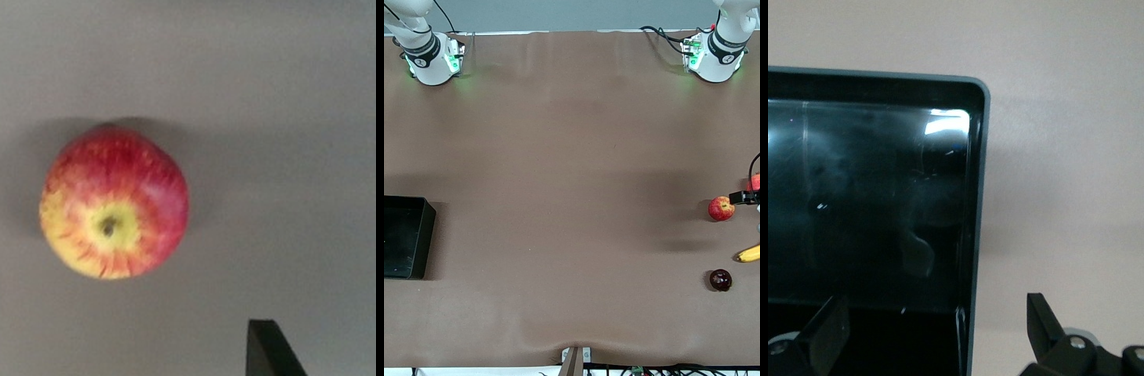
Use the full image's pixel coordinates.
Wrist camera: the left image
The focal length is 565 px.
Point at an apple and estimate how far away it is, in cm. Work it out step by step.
Pixel: (115, 202)
Edge pixels: (52, 163), (174, 250)
Size in the image = √((174 − 52)² + (250 − 163)²) = 150 px
Real size ≈ 7.2 cm
Distance = focal length × real size / size in the image = 565 × 7.2 / 150 = 27.1 cm
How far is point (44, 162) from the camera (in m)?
0.323
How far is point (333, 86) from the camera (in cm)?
30.8
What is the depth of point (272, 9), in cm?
29.5
